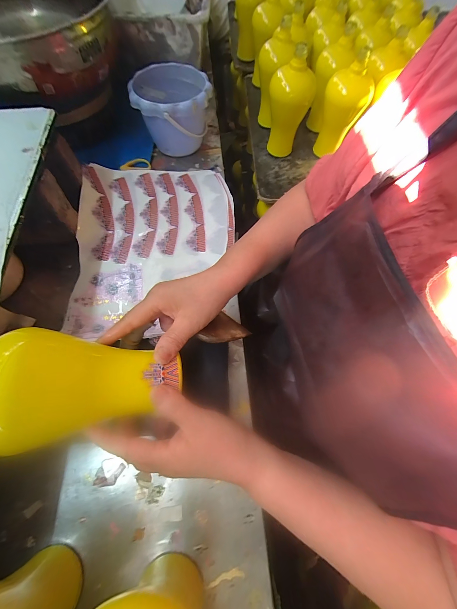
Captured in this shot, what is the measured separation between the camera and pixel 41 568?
23.5 centimetres

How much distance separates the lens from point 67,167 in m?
0.40

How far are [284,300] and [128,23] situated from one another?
78.0 cm

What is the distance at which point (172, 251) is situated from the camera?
0.44m

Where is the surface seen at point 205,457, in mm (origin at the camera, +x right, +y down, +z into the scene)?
(-21, 140, 220)

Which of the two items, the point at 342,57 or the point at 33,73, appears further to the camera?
the point at 342,57

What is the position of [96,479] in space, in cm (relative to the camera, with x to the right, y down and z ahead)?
(-16.5, 21.9, 30.1)

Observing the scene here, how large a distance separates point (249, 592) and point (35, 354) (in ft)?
1.11

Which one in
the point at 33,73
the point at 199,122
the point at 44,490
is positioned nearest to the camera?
the point at 44,490

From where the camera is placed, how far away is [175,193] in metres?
0.51

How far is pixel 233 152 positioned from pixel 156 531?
1.27 metres

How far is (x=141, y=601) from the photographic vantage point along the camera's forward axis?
0.17 m

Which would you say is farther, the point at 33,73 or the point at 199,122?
the point at 199,122

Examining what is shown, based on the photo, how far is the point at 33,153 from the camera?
13.49 inches

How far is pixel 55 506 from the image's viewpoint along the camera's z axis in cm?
29.2

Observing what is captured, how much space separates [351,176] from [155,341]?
10.59 inches

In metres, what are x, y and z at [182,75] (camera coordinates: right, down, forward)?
(-0.100, -0.493, 0.518)

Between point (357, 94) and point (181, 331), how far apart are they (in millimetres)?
654

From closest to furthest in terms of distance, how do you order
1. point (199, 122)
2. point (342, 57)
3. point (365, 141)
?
point (365, 141)
point (199, 122)
point (342, 57)

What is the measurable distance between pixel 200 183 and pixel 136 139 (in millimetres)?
311

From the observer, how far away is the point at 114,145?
641 millimetres

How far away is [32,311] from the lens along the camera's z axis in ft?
1.25

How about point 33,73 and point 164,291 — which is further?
point 33,73
